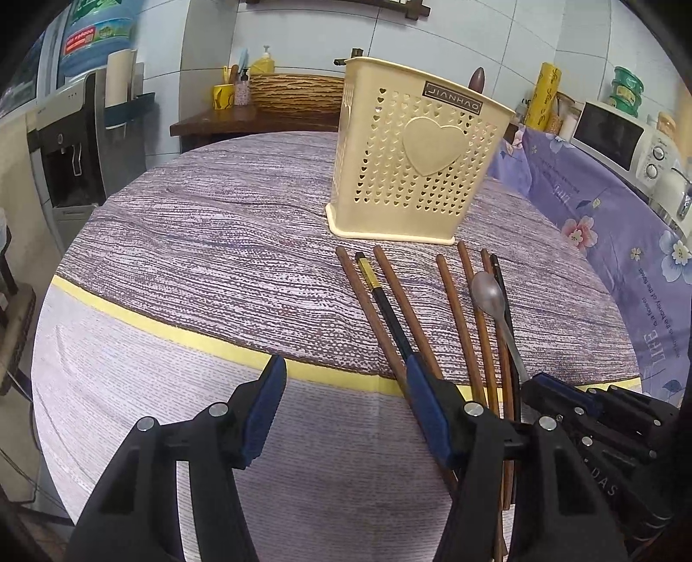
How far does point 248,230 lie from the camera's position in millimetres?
208

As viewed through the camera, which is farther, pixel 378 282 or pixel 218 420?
pixel 378 282

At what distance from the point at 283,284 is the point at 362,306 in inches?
2.22

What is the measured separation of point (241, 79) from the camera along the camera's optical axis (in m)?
0.735

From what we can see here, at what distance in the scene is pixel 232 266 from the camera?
0.185m

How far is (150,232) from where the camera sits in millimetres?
194

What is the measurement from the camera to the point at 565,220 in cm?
60.7

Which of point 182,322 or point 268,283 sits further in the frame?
point 268,283

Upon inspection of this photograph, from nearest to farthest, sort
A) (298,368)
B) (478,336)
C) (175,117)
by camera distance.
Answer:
(298,368)
(478,336)
(175,117)

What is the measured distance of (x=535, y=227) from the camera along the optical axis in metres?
0.371

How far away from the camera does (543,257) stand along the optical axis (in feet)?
0.974

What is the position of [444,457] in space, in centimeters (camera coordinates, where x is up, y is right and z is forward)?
(-5.1, 3.0, 6.5)

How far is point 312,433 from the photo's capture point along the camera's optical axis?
11.6 centimetres

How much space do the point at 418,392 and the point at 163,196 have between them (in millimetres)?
321

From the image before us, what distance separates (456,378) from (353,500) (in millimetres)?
96

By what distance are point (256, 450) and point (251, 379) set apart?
0.208ft

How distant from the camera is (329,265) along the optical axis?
203 mm

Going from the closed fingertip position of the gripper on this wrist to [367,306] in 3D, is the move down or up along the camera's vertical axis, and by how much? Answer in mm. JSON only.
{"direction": "up", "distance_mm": 24}

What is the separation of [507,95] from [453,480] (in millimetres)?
1437

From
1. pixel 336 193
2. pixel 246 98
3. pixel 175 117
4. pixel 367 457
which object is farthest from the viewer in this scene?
pixel 246 98

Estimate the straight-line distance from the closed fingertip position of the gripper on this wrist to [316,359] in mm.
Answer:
23

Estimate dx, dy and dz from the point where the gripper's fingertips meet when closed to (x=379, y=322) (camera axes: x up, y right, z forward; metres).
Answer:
(0.014, 0.021, 0.038)

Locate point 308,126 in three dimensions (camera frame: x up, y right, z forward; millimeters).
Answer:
(442, -103, 612)

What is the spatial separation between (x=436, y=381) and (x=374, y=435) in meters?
0.051

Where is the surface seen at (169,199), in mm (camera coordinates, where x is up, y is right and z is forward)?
(102, -200, 238)

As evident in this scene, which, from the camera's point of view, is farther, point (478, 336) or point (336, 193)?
point (336, 193)

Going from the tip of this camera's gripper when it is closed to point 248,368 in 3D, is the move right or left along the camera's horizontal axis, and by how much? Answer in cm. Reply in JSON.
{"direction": "left", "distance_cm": 5.4}
